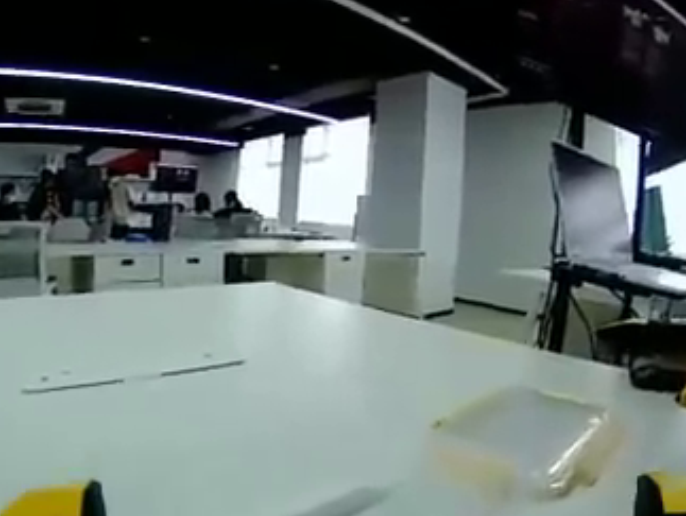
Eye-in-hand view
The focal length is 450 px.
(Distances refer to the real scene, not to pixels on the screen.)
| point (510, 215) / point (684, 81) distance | 423 centimetres. |
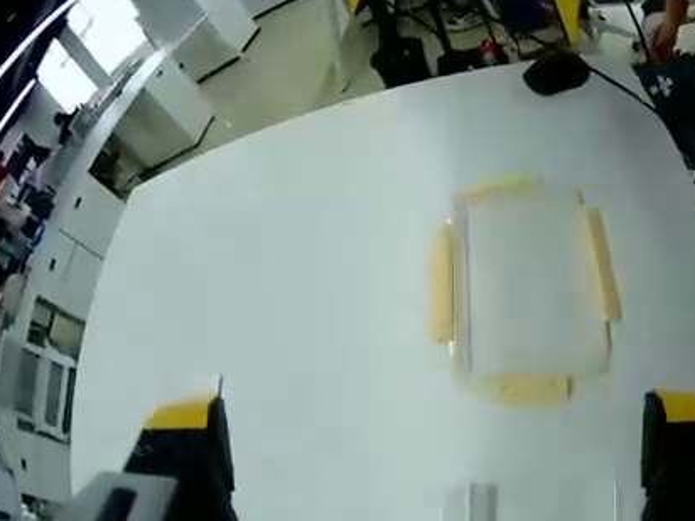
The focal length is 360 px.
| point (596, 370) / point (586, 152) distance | 24 centimetres. |
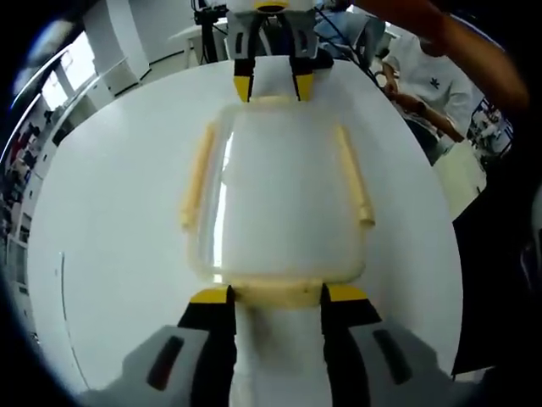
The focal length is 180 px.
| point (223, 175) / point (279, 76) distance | 22 centimetres. |
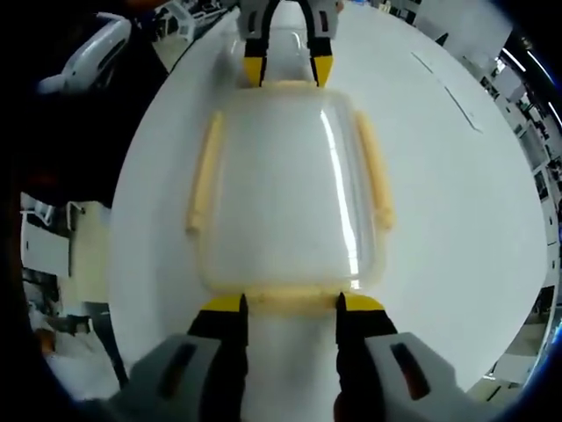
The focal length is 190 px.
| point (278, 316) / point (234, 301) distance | 5 centimetres. |
